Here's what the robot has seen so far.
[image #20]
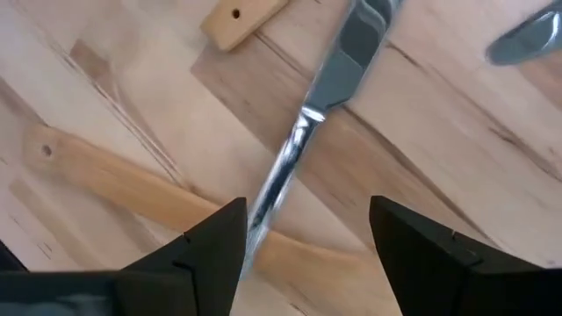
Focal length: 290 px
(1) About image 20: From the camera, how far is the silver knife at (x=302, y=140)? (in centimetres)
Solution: 13.8 cm.
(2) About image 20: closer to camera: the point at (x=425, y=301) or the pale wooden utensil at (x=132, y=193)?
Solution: The point at (x=425, y=301), I think.
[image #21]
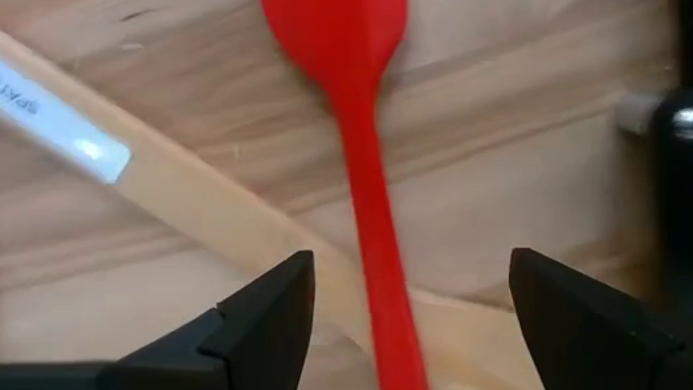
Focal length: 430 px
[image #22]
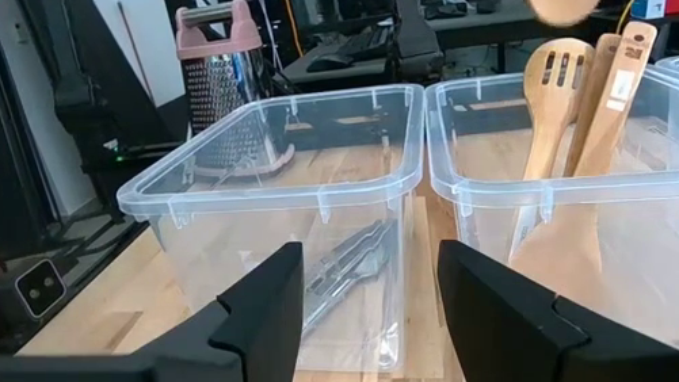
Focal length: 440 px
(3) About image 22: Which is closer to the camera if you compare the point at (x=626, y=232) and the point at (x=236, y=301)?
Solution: The point at (x=236, y=301), by the look of it.
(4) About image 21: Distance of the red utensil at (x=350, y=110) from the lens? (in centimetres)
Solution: Looks like 11.7 cm.
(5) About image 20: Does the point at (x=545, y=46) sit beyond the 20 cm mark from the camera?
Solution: no
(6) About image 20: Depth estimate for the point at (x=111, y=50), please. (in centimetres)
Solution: 15.8 cm or so.
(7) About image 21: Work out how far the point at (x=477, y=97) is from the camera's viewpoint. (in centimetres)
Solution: I'd say 12.4 cm.
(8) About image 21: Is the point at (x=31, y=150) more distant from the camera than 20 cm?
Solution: no
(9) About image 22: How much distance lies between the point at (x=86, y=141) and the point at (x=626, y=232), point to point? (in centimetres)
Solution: I'd say 94.3 cm.
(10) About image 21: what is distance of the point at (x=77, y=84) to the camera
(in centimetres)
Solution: Estimated at 12.1 cm.
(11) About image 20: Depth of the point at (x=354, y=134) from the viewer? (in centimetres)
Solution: Around 13.4 cm.
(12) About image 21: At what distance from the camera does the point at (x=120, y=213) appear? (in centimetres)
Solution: It's roughly 13.8 cm from the lens.
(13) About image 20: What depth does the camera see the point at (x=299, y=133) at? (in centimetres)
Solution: It's about 13.8 cm away.
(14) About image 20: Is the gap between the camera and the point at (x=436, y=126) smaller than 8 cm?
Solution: no
